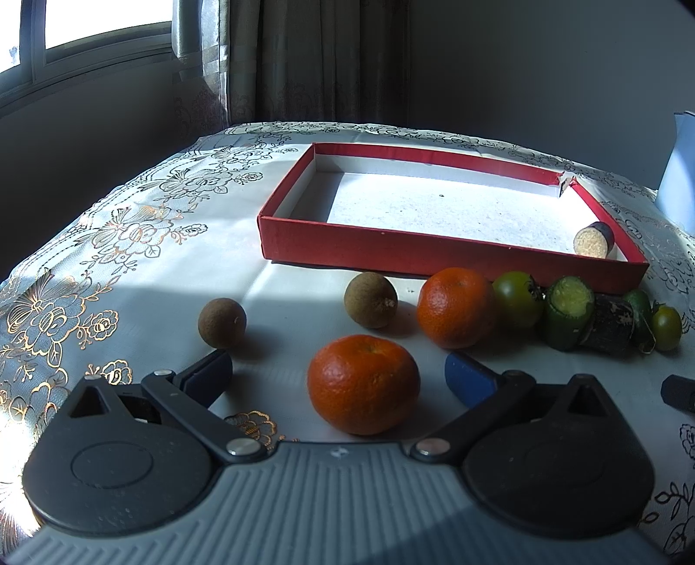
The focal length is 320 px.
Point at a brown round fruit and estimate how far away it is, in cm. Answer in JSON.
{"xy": [370, 299], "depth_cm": 16.8}
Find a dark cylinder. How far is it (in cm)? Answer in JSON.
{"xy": [610, 324], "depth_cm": 14.0}
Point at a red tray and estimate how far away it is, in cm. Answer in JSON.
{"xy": [435, 252], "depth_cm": 19.8}
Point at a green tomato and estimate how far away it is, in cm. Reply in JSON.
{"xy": [518, 299], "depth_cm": 15.6}
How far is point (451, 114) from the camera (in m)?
1.155
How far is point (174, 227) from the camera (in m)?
0.270
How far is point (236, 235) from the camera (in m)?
0.256
